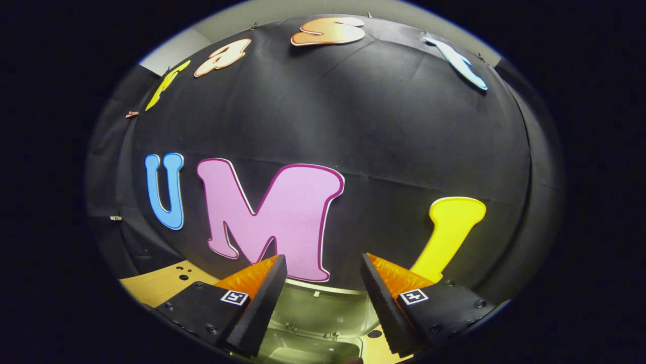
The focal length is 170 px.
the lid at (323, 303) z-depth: 14 centimetres
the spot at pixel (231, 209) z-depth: 32 centimetres
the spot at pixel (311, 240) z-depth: 30 centimetres
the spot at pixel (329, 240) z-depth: 29 centimetres
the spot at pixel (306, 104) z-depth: 25 centimetres
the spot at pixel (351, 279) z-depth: 31 centimetres
